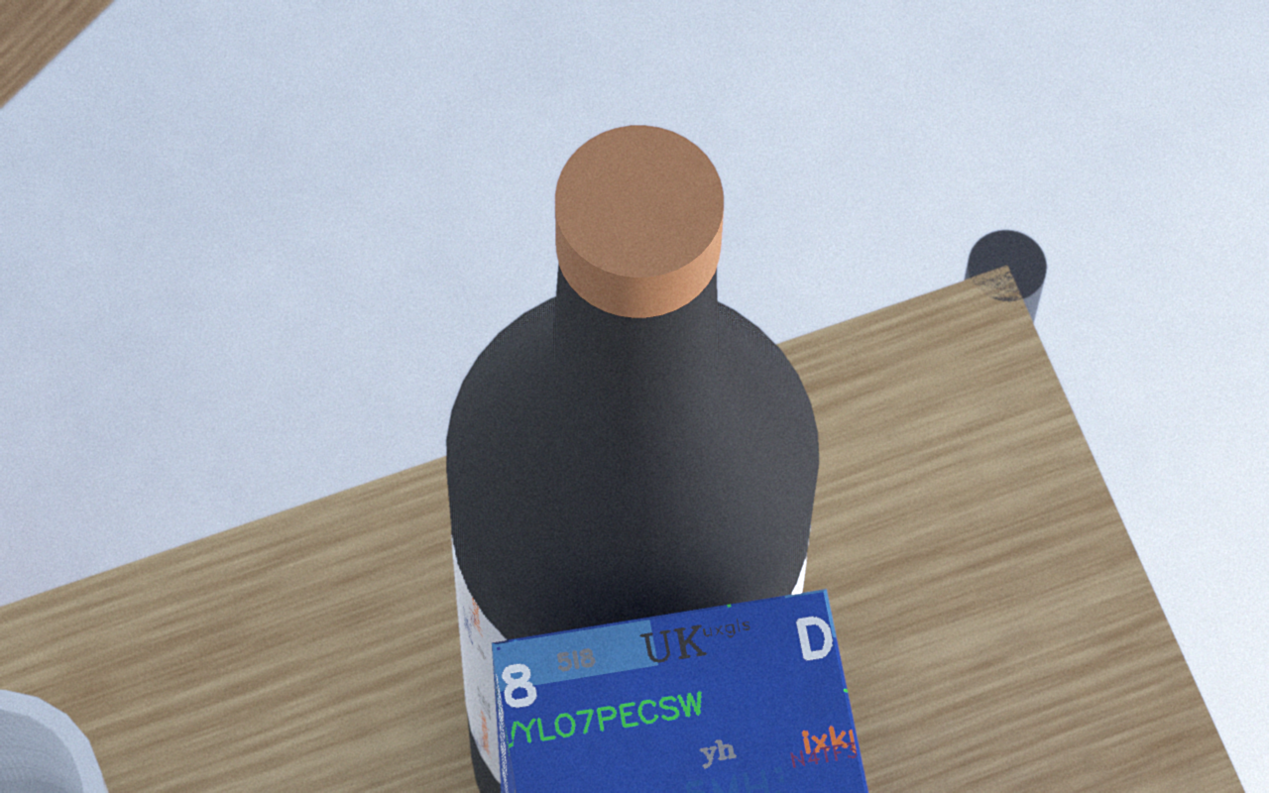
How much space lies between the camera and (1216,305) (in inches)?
59.53

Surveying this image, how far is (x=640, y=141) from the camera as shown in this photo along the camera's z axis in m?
0.70

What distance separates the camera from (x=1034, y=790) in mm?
971

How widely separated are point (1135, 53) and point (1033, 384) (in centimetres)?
56.5

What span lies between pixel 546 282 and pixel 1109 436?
0.22 m

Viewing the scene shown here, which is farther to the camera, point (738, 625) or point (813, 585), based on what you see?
point (813, 585)

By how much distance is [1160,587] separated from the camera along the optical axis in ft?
4.81

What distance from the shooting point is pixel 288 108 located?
154.1 cm

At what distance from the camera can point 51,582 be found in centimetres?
146.2

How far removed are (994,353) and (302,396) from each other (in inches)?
20.59

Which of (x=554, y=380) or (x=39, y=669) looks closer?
(x=554, y=380)

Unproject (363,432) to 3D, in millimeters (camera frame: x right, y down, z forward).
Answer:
(-102, 14, 1487)

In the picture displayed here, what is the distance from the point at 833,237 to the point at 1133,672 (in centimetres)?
55.6

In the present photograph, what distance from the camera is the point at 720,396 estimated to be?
2.490 ft

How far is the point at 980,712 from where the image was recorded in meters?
0.98

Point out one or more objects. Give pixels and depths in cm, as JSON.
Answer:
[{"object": "bottle", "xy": [624, 428], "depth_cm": 75.2}]

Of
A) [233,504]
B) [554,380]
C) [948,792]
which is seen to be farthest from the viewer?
[233,504]

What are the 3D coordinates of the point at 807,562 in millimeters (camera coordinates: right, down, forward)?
(43, 42, 994)
